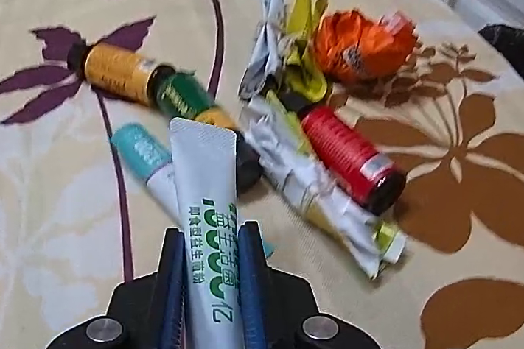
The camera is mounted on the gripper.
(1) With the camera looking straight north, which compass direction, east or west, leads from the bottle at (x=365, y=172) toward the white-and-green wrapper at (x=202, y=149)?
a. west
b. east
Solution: a
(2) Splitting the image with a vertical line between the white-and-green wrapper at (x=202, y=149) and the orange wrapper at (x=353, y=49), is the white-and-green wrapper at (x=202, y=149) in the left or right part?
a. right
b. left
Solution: b
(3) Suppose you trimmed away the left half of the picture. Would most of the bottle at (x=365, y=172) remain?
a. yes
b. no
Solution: a
